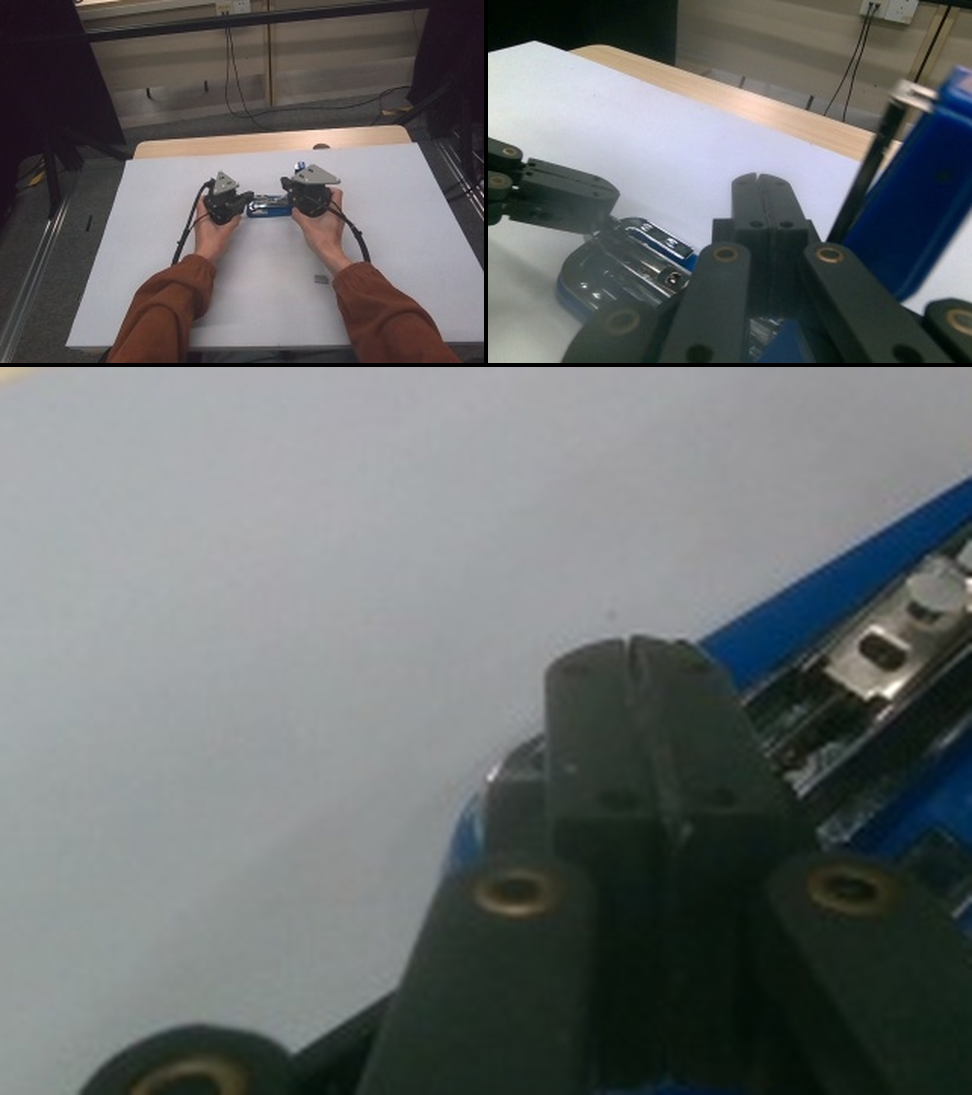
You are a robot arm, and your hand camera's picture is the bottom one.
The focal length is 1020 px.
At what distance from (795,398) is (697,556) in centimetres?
6.0

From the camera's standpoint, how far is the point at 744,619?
0.522 ft

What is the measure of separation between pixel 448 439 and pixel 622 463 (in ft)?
0.119

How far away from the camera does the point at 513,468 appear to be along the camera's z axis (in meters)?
0.201

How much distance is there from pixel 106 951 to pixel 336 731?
45mm

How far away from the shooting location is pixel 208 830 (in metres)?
0.148

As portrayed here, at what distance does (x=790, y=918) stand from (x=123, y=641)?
0.443ft

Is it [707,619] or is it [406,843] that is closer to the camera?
[406,843]

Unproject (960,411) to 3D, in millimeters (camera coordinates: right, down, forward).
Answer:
(102, -69, 212)

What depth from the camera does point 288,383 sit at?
0.726 ft

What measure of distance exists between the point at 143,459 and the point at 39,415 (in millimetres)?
30

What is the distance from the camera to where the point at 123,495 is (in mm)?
197

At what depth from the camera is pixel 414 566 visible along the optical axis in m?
0.183

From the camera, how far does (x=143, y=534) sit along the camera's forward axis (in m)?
0.190

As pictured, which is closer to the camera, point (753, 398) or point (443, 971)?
point (443, 971)

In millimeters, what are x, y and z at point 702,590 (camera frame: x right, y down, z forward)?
(38, -25, 178)

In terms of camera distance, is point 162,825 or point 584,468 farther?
point 584,468

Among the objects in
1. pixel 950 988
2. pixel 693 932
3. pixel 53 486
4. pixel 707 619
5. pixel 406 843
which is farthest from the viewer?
pixel 53 486

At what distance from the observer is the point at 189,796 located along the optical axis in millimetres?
152

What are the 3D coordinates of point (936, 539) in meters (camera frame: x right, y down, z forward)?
(0.075, -0.032, 0.166)

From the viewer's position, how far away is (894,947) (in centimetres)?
6.4

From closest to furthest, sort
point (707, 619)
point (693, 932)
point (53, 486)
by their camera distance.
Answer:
point (693, 932) → point (707, 619) → point (53, 486)

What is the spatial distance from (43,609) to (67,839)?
50 mm
